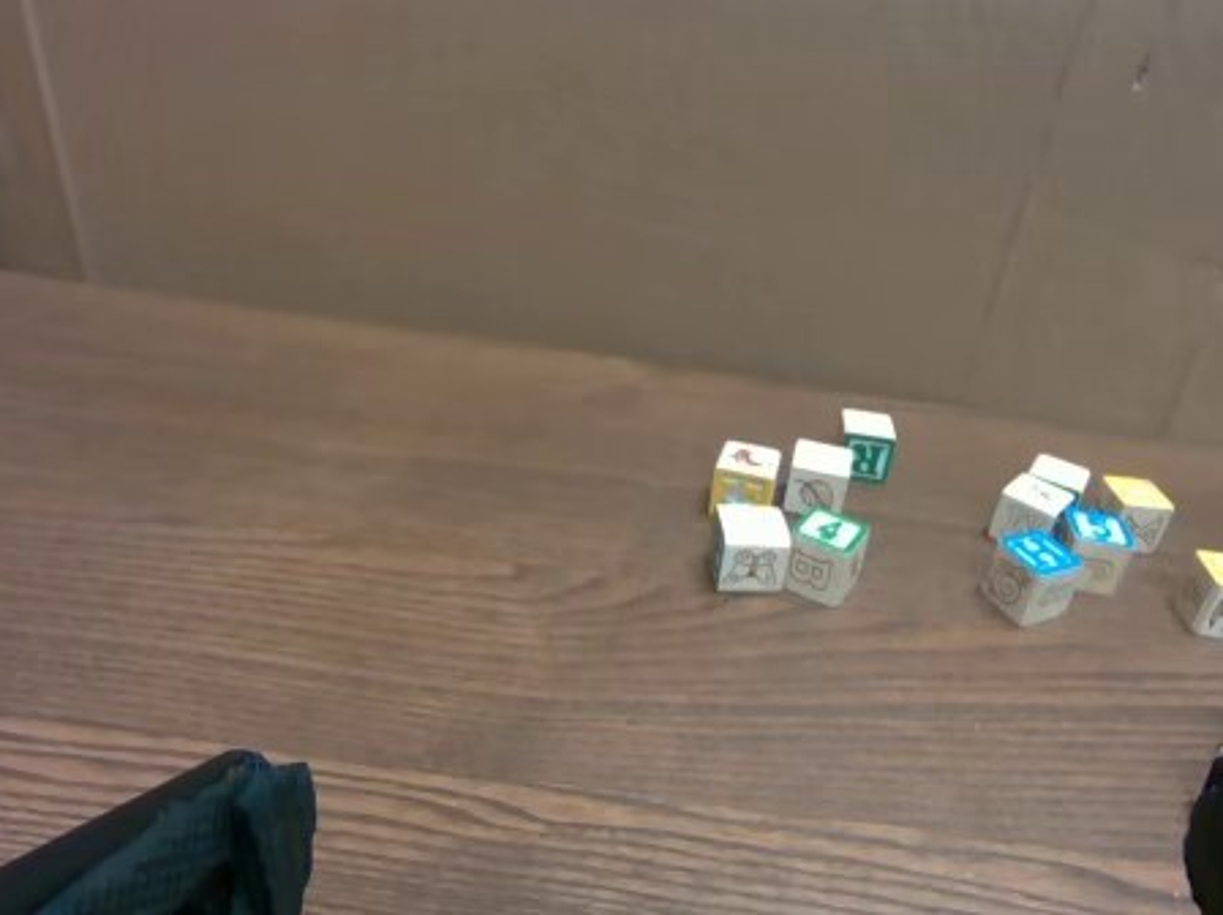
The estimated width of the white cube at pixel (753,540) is 3.3 cm.
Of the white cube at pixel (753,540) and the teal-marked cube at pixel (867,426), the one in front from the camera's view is the white cube.
